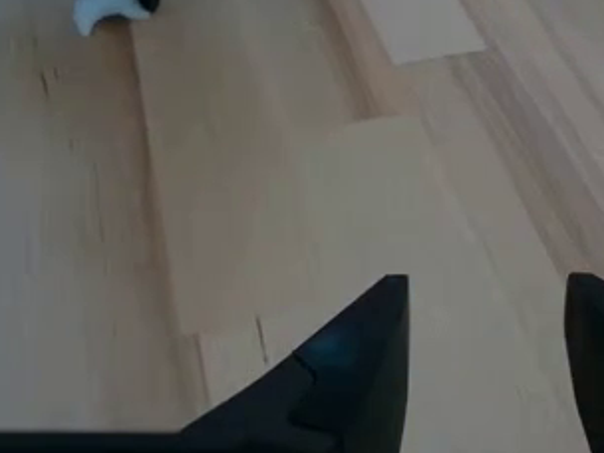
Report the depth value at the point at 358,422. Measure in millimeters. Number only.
66

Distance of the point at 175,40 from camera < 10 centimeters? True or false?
false

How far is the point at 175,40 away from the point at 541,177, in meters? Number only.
0.147

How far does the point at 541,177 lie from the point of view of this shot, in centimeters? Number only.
21.3

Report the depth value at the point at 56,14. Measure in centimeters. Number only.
26.6

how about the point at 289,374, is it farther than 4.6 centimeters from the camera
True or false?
true

